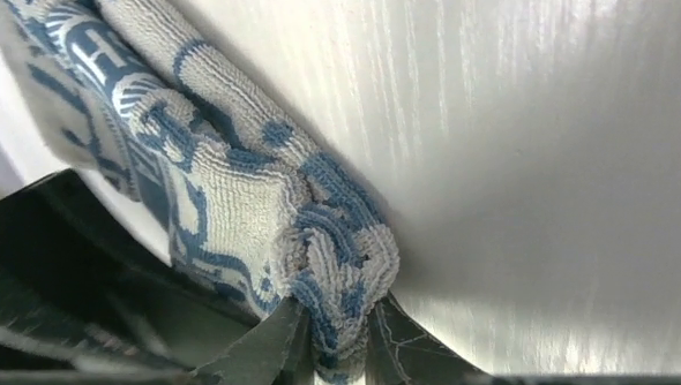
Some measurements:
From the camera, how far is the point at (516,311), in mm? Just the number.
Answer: 111
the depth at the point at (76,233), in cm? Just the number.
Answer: 20.2
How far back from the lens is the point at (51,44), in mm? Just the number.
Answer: 154
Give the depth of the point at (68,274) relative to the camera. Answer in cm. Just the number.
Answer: 18.9
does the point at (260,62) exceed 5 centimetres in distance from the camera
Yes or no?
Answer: Yes
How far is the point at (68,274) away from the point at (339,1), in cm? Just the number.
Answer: 15.2
